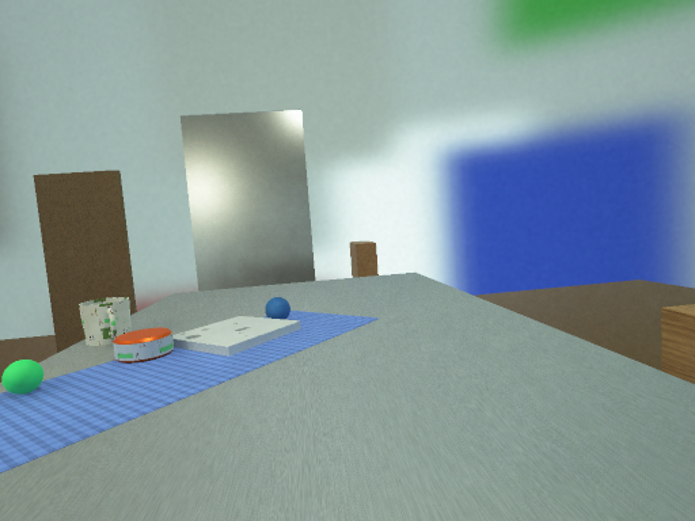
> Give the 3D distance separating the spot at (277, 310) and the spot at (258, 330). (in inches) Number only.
4.0
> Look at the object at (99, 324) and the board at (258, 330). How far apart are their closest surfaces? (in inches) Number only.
3.7
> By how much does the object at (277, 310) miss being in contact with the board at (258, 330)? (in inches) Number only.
0.3
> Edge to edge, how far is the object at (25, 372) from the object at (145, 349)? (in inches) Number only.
3.9
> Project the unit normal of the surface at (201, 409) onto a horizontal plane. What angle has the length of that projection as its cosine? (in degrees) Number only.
90
